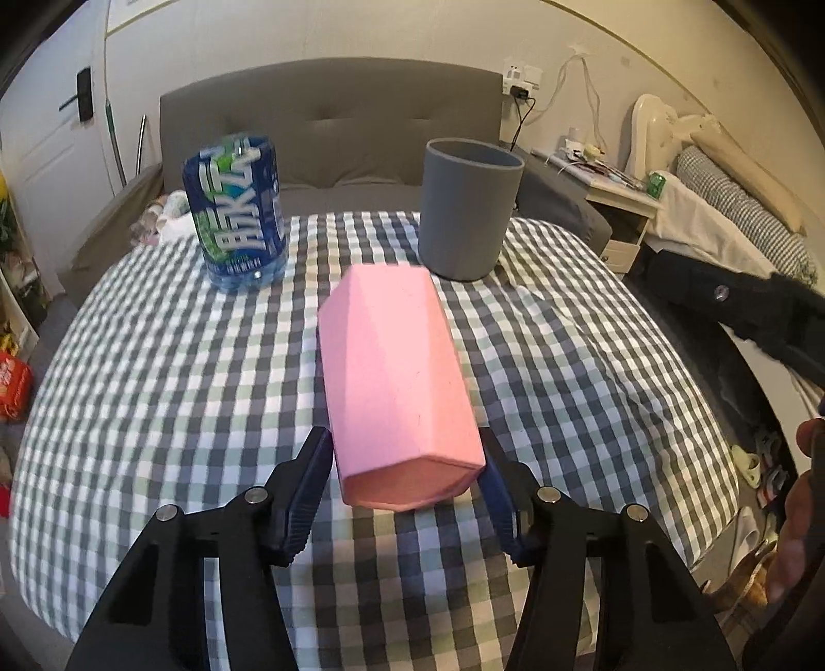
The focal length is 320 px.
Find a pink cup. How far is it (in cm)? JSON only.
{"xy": [405, 432], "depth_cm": 9.3}
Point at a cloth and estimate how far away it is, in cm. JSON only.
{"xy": [176, 392], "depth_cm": 16.0}
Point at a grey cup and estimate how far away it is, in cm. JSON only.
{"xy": [471, 180], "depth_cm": 17.6}
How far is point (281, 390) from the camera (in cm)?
16.9
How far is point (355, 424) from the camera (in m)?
0.099
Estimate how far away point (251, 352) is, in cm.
18.6
